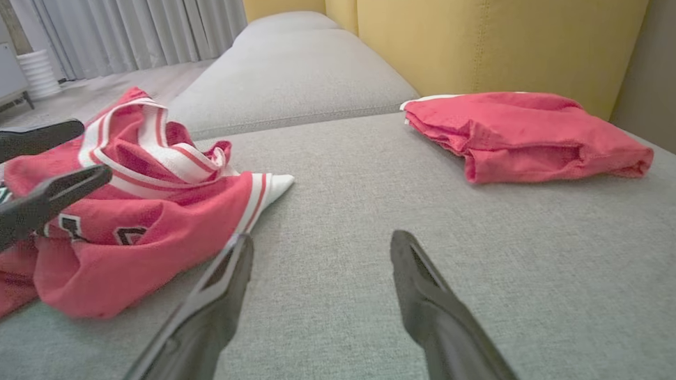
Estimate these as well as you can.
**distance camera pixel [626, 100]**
65.0 centimeters

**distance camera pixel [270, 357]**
17.3 centimeters

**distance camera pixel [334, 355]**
17.3 centimeters

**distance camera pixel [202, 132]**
62.9 centimeters

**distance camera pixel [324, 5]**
257.5 centimeters

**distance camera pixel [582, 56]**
60.1 centimeters

